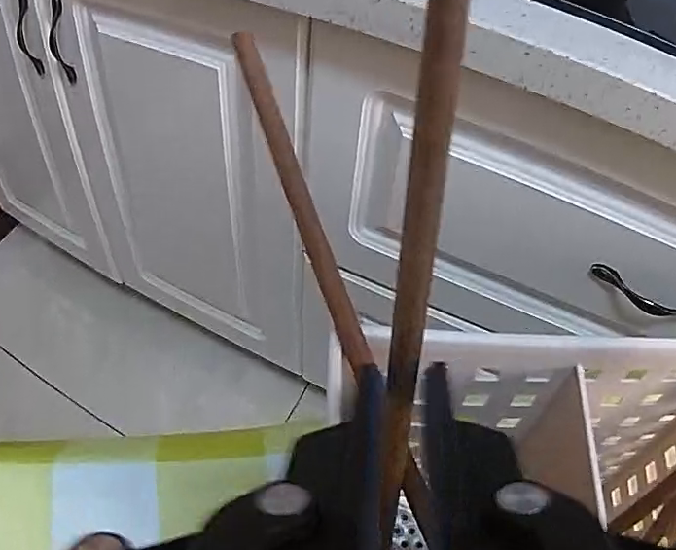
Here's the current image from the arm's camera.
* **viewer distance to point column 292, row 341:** 91.6 cm
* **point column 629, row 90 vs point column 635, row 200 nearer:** point column 629, row 90
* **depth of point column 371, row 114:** 52.2 cm
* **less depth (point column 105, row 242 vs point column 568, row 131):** point column 568, row 131
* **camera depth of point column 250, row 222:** 73.7 cm
